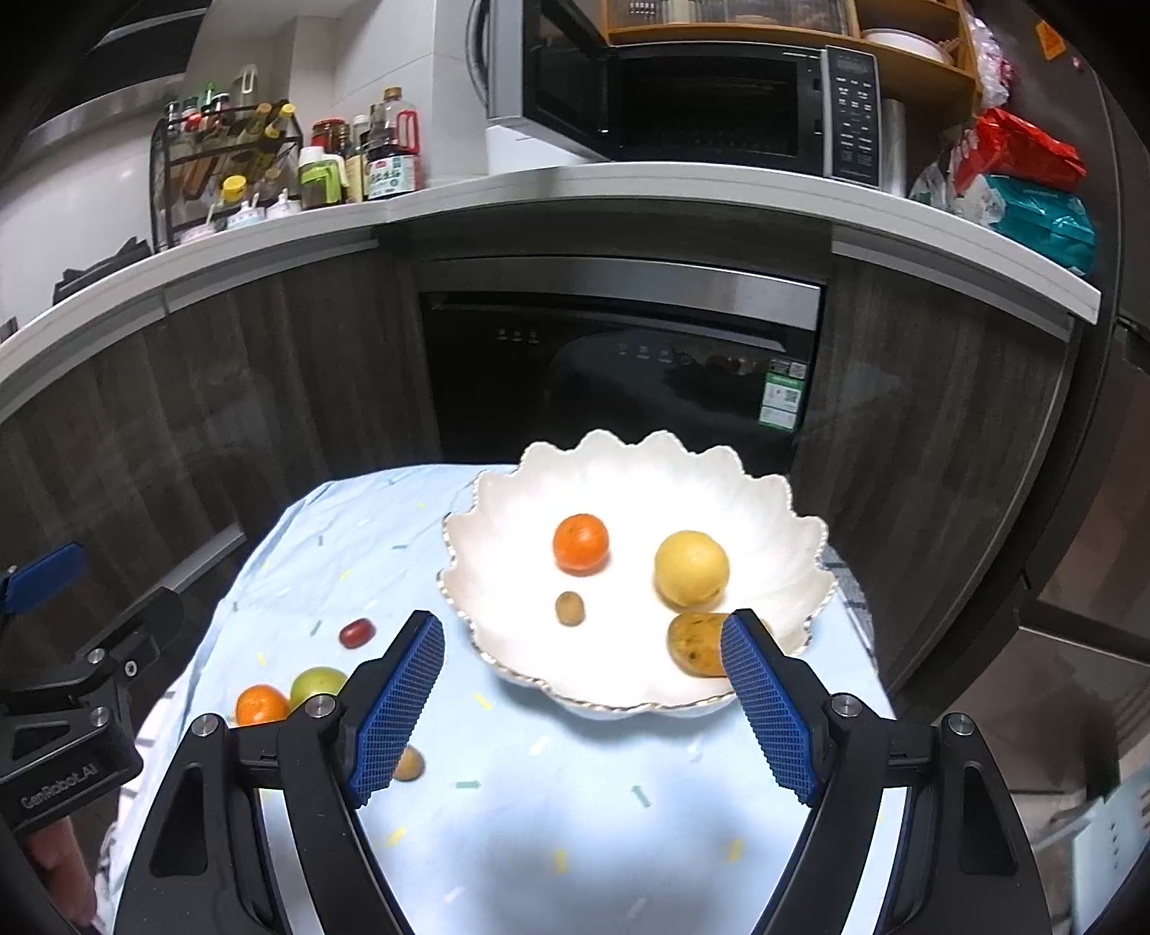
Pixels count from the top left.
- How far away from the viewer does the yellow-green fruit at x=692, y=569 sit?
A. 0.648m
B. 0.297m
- B. 0.297m
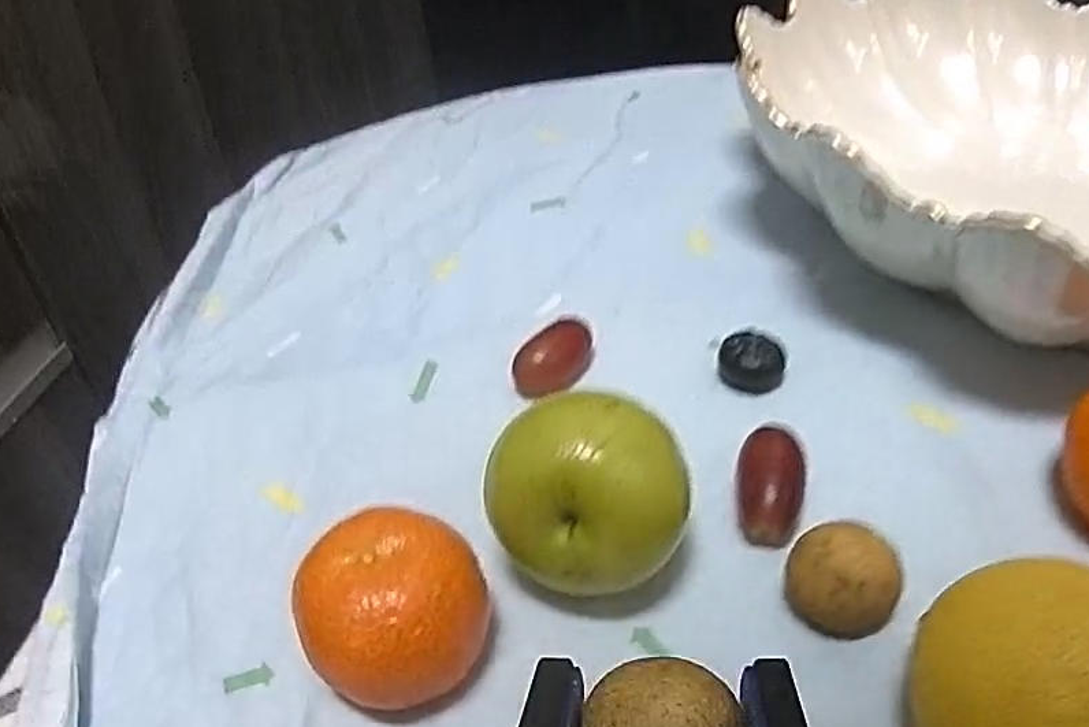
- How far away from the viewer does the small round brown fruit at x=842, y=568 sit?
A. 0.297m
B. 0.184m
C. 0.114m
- B. 0.184m
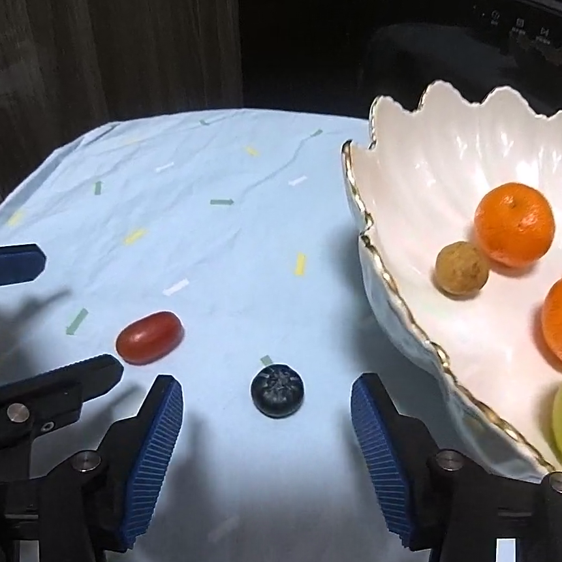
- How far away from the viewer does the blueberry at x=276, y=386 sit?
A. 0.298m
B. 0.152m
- B. 0.152m
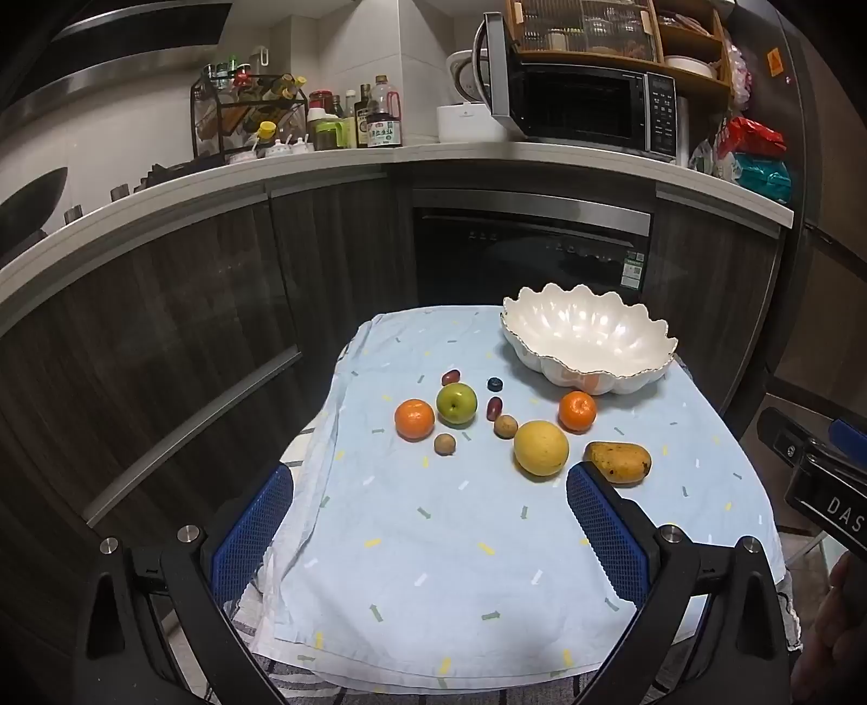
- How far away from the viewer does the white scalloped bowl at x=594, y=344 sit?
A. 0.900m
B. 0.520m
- B. 0.520m
